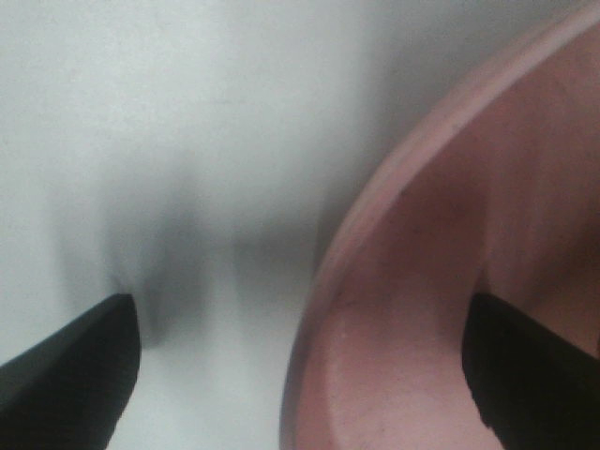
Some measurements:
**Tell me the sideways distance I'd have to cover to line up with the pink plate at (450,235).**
right: 4 centimeters

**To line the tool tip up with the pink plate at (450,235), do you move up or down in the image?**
up

